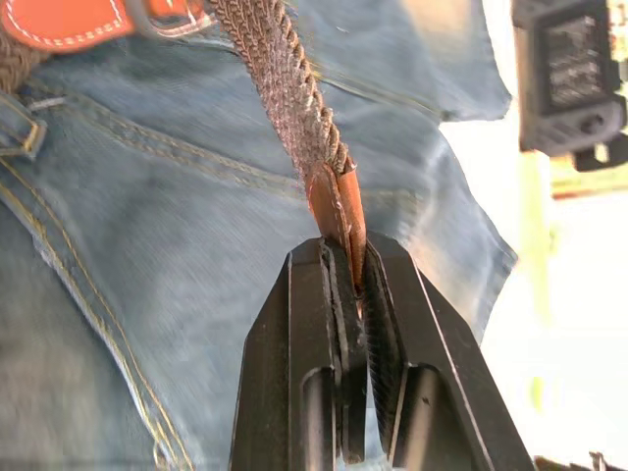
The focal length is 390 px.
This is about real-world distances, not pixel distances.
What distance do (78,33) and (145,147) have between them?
50mm

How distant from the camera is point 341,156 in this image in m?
0.080

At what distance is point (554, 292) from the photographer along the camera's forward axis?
45.3 centimetres

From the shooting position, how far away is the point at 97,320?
6.20 inches

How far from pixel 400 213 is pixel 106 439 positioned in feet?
0.683

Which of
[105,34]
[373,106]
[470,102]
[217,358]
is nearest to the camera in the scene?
[105,34]

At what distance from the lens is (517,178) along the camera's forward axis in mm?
480

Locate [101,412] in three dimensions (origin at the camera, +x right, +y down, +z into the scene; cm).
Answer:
(-8.7, 7.4, 15.6)

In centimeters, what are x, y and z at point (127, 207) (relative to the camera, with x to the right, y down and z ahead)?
(-8.2, -1.0, 16.9)

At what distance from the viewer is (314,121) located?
0.277ft

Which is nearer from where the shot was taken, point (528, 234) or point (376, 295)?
point (376, 295)

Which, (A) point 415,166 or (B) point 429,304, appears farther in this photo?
(A) point 415,166

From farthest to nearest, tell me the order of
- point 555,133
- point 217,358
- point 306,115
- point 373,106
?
point 555,133
point 373,106
point 217,358
point 306,115

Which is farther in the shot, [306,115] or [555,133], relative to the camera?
[555,133]

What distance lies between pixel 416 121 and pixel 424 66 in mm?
64

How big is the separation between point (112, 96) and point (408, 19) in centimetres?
26.8

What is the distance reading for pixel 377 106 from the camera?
27.9 cm

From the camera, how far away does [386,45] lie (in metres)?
0.300

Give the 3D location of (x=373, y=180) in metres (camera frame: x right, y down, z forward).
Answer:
(0.039, -0.034, 0.263)

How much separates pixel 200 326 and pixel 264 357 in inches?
5.35

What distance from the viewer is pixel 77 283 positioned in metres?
0.154

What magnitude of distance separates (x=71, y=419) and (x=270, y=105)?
142 mm

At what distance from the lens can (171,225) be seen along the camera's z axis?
0.182m
